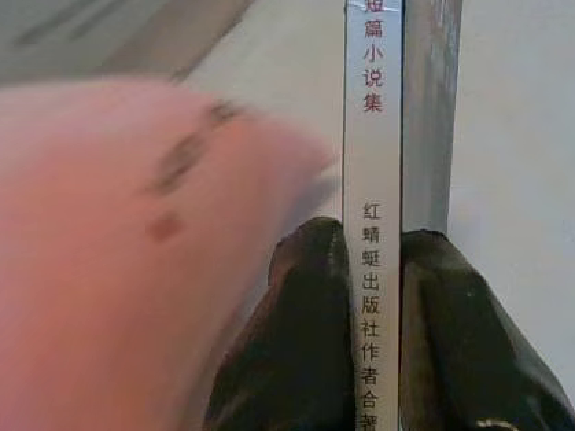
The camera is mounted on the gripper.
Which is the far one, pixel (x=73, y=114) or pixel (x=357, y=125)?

pixel (x=73, y=114)

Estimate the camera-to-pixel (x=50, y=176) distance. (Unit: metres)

0.288 metres

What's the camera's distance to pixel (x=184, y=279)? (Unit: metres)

0.267 metres

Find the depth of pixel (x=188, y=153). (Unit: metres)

0.317 metres

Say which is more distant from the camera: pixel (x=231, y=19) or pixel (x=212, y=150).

pixel (x=231, y=19)

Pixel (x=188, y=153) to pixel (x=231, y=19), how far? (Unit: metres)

0.613 metres

